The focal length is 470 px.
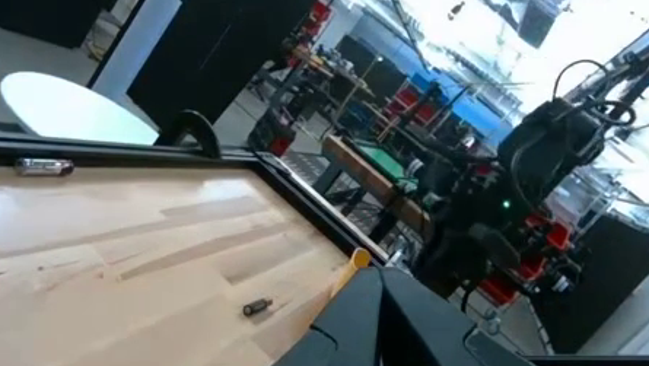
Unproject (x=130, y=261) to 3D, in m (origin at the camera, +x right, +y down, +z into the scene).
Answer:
(-0.164, 0.067, 0.401)

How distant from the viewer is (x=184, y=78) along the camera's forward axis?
2.897m

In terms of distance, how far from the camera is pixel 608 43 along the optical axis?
4.023m

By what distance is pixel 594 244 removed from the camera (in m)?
4.107

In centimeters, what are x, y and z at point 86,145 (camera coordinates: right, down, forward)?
(-24.1, -3.8, 48.8)

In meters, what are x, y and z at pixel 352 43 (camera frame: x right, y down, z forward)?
(0.271, -1.341, 4.614)

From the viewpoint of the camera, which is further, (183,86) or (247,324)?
(183,86)

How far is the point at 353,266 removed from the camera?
23.85 inches

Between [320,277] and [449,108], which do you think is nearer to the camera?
[320,277]

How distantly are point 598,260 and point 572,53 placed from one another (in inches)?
73.37

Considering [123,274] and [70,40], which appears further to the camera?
[70,40]

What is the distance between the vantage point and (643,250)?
381.3 centimetres

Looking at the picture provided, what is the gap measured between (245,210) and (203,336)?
293mm

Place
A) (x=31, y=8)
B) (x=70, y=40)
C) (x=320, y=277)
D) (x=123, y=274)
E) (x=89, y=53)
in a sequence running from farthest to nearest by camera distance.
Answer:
(x=89, y=53)
(x=70, y=40)
(x=31, y=8)
(x=320, y=277)
(x=123, y=274)

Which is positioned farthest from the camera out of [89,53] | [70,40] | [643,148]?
[643,148]

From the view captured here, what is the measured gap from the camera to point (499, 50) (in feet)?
14.536

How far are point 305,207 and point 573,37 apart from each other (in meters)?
4.234

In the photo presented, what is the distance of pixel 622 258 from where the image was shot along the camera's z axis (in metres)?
3.906

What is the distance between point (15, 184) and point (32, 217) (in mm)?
42

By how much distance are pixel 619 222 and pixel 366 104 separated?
2.459 m

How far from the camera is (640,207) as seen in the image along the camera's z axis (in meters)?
4.267

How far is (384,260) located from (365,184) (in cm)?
108.0

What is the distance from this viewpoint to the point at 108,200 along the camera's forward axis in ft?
1.500
